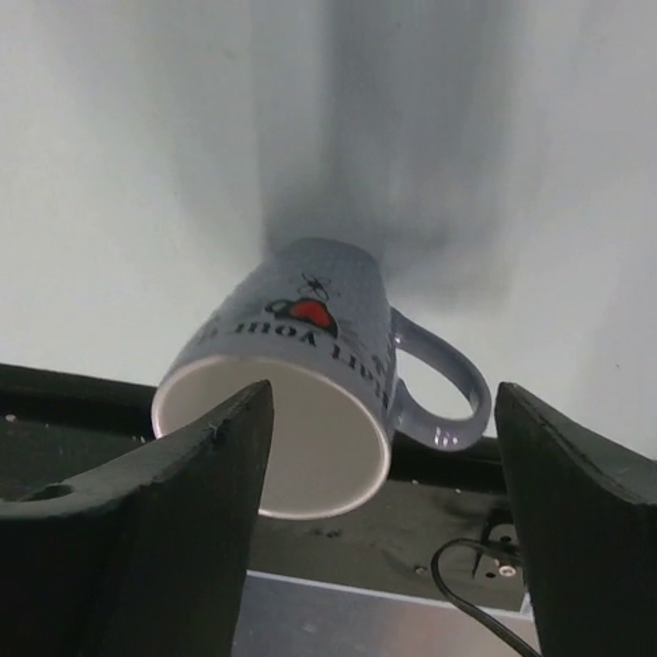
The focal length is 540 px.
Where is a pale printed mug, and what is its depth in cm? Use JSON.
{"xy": [310, 325], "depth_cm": 14.7}
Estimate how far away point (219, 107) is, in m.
0.185
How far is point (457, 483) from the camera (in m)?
0.287
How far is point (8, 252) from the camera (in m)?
0.234
